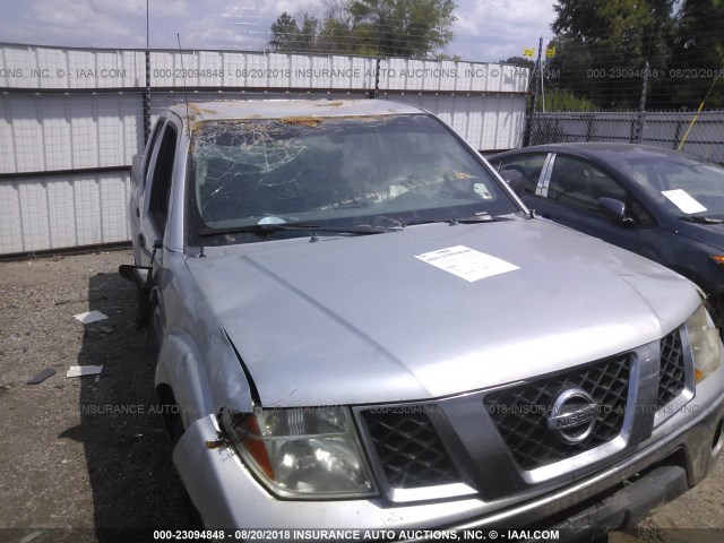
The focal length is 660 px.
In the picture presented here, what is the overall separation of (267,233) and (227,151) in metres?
0.60

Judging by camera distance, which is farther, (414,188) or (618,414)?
(414,188)

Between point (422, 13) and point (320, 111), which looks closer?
point (320, 111)

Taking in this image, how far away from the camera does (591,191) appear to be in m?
5.69

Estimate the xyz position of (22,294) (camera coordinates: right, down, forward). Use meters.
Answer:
(-3.57, 0.24, 6.89)

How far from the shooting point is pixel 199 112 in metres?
3.71

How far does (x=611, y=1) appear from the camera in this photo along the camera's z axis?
29094mm

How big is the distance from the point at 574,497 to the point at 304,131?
2.34m

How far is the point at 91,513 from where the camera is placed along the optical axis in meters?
3.24

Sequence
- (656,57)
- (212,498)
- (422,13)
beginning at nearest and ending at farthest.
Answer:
(212,498), (422,13), (656,57)

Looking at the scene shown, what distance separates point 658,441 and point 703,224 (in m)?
3.08

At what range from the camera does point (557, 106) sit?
19438mm

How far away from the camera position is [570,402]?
2.07 metres

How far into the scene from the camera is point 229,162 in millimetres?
3314

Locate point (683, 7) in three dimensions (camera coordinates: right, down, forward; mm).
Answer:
(13944, -11445, 28453)

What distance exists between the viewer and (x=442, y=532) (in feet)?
6.02

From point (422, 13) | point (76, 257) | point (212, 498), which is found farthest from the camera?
point (422, 13)

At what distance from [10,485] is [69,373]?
1475 millimetres

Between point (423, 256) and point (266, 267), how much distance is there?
67 centimetres

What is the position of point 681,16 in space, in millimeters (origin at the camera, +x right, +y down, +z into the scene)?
(13557, -10822, 27859)

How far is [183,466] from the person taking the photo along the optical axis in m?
2.06

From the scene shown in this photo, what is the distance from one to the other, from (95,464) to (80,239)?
5.59 metres

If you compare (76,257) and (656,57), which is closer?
(76,257)
